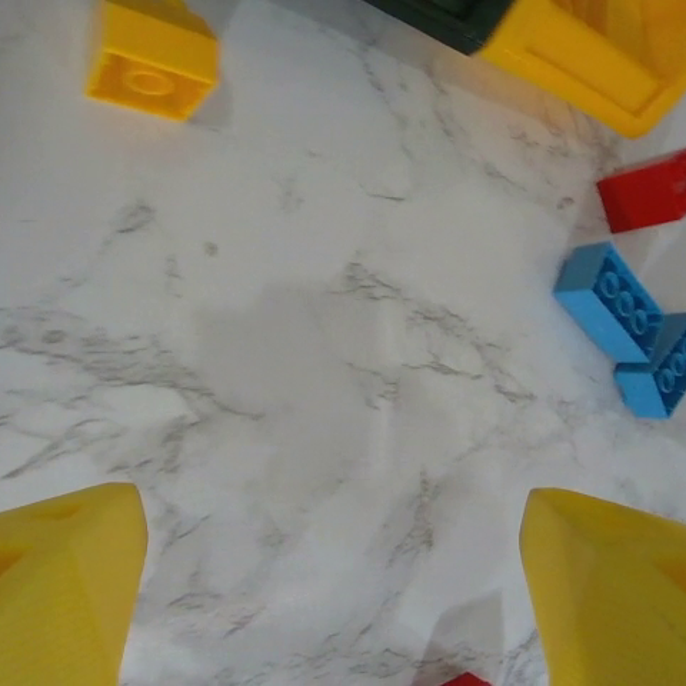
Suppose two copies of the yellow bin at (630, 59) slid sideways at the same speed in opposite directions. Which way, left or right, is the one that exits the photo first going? right
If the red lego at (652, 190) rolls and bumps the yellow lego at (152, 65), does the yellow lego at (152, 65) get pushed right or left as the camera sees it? left
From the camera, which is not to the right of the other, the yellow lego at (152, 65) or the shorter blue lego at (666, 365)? the yellow lego
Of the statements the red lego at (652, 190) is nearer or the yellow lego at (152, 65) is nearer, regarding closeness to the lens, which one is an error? the red lego is nearer
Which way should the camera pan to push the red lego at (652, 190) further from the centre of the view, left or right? left
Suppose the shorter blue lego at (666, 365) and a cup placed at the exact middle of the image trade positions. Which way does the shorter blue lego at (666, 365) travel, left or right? left
